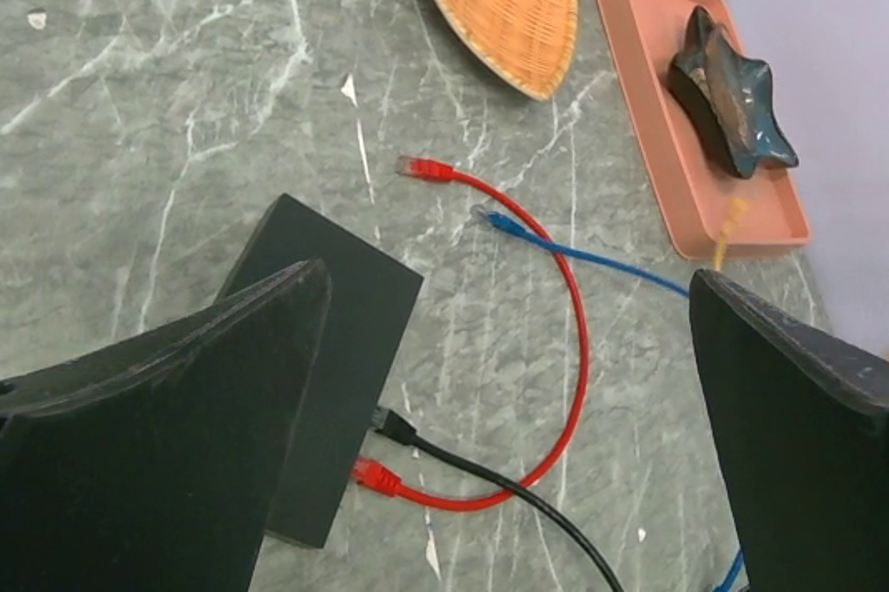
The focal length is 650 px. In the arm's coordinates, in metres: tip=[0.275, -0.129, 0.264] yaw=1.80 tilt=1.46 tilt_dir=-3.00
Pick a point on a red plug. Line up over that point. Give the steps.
Red plug: at (372, 473)
Going straight down, the gripper lands at: (192, 440)
Offset right in the image: about 0.090 m
Offset up in the image: about -0.006 m
Image right, in the arm's axes = (cos(yaw), sin(yaw)) = (cos(1.80), sin(1.80)) = (-0.227, 0.974)
Image up, in the arm's axes = (-sin(yaw), cos(yaw)) = (-0.974, -0.227)
Move = offset right * image right + offset up * image up = 0.090 * (-0.227, 0.974) + (-0.006) * (-0.974, -0.227) = (-0.015, 0.089) m
Goal = tip + move = (0.275, -0.129) + (-0.015, 0.089) = (0.260, -0.040) m
Length of the move = sqrt((-0.015)^2 + 0.089^2) = 0.090 m
Lined up to begin with (within 0.02 m)? 0.090 >= 0.02, so no
